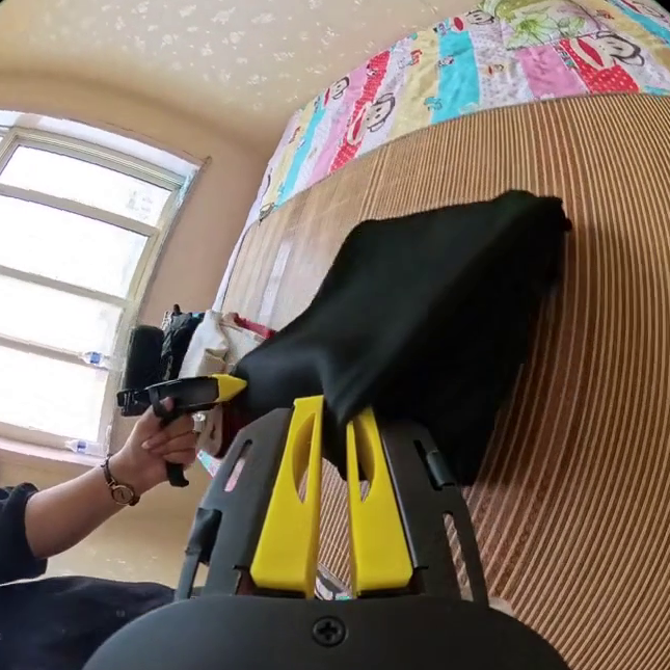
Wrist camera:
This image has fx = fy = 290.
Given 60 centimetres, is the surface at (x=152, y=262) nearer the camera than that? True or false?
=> false
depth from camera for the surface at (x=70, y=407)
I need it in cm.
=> 125.8
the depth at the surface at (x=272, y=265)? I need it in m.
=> 0.855
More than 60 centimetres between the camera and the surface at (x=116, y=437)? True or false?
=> true
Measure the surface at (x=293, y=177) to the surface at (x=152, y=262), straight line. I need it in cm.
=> 97.4
